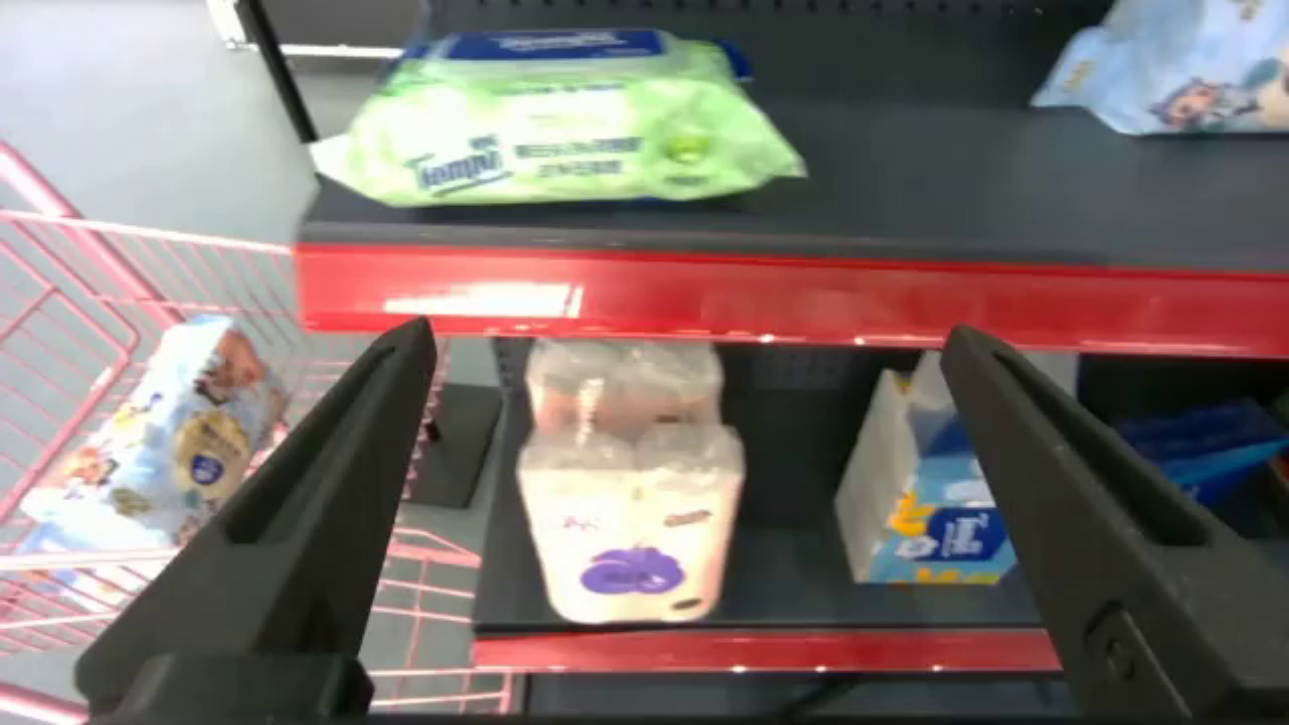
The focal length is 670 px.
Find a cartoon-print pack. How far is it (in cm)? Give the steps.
Location: (174, 436)
Opposite edges: (83, 549), (255, 346)
Size in the image = √((255 - 83)² + (549 - 346)²) = 266 px
Actual size ≈ 21.1 cm
Distance = focal length × actual size / size in the image = 670 × 21.1 / 266 = 53.1 cm
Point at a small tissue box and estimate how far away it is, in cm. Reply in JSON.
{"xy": [917, 502], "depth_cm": 50.9}
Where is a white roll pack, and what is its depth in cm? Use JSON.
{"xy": [629, 502], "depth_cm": 46.4}
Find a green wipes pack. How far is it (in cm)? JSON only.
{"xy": [554, 123], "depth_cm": 26.0}
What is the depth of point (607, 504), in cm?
46.3
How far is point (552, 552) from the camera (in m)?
0.500
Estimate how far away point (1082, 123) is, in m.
0.373
